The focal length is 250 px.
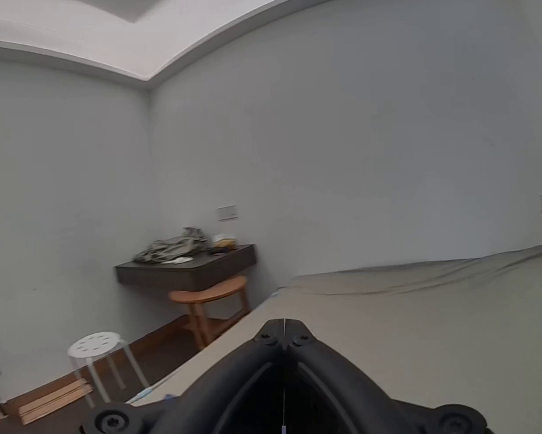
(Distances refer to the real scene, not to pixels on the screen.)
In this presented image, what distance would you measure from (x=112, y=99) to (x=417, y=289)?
104.07 inches

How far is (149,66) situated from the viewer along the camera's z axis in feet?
6.382

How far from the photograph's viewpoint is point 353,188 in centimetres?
141.9

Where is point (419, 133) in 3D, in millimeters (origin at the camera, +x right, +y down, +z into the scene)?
(835, -477, 1204)

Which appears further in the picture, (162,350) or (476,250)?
(162,350)

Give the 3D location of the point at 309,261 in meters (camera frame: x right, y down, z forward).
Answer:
(0.252, 0.291, 1.601)

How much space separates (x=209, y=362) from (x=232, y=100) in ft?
5.504

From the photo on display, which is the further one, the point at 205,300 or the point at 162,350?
the point at 162,350

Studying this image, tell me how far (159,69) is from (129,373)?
2513mm

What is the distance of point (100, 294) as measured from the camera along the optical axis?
155.6 centimetres

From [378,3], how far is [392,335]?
1.912m

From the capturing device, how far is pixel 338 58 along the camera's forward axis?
134.7 centimetres

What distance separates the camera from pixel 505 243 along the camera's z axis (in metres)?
1.016

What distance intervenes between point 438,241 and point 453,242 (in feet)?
0.298

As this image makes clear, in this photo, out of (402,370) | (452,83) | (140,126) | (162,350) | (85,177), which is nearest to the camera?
(402,370)

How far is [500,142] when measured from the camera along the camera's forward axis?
978 mm

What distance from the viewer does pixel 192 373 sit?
0.698m

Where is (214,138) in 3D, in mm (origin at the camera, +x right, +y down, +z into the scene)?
(-443, -600, 1837)

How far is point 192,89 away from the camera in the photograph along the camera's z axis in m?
1.892

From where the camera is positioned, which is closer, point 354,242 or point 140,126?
point 354,242

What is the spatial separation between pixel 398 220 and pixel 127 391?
2.024m

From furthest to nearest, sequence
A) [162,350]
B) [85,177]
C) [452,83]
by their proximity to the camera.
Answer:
[162,350] → [85,177] → [452,83]

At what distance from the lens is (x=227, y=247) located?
65.00 inches
